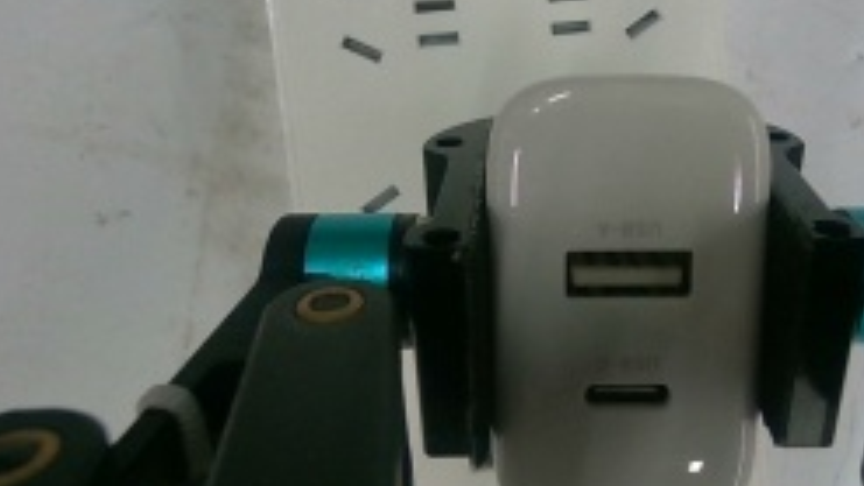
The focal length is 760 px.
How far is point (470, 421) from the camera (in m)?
0.091
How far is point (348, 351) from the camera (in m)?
0.068
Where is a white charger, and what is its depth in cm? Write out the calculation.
Pixel: (631, 162)
Opposite edges: (498, 304), (757, 304)
Size in the image = 757 - 498 = 259 px
Real size ≈ 3.2 cm
Depth = focal length · real size / size in the image = 760 · 3.2 / 259 = 9.4 cm
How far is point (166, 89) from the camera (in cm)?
16.4
